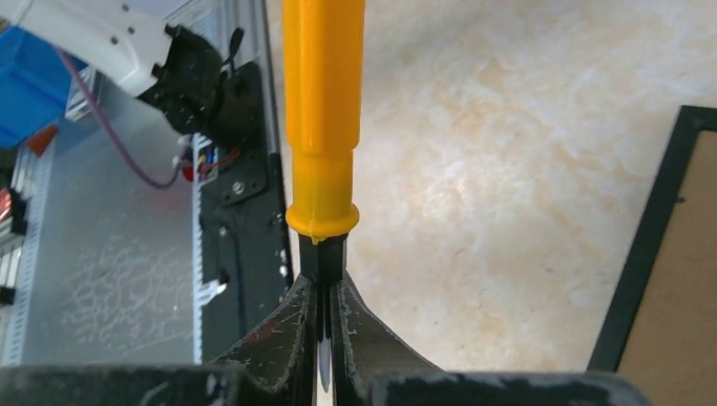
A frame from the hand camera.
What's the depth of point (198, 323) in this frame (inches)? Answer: 19.3 in
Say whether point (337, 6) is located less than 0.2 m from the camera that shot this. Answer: yes
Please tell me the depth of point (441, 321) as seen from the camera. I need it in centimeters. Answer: 37.6 cm
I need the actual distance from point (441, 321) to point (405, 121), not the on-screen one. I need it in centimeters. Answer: 20.1 cm
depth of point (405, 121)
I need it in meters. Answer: 0.462 m
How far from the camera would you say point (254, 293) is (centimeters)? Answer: 47.1 cm
